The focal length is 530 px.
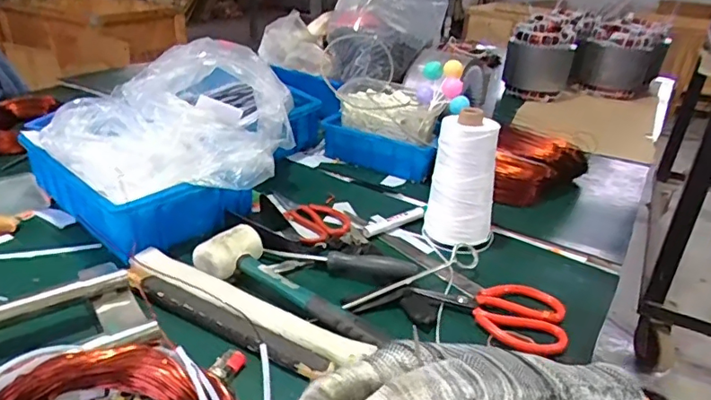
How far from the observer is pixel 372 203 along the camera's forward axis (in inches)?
31.34

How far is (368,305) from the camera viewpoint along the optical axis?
1.843ft

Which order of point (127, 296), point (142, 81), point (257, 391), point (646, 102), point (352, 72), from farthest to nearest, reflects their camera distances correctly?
point (646, 102) → point (352, 72) → point (142, 81) → point (127, 296) → point (257, 391)

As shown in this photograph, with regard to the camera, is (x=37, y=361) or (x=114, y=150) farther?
(x=114, y=150)

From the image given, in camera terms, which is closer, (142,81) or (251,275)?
(251,275)

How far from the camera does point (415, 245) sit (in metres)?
0.675

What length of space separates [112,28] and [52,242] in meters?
2.093

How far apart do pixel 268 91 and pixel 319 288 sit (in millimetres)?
284

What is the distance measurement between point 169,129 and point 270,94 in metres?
0.148

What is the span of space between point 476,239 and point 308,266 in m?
0.223

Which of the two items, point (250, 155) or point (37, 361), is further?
point (250, 155)

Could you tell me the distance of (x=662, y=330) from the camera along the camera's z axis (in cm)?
147.6

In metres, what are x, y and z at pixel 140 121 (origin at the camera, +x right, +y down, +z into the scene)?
(-0.272, -0.099, 0.669)

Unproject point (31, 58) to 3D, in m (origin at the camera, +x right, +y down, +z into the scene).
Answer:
(-1.245, -0.544, 2.035)

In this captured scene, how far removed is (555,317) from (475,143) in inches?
8.31

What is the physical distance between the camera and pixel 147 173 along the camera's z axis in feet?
2.036

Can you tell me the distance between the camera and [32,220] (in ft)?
2.177

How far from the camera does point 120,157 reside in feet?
2.045

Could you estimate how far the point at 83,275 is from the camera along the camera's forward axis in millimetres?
554

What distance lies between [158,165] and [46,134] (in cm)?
12.4

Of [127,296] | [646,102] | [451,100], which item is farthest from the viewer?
[646,102]

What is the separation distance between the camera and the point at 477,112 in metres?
0.616

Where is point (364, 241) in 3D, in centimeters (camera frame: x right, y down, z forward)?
(1.1, 5.3, 67.2)
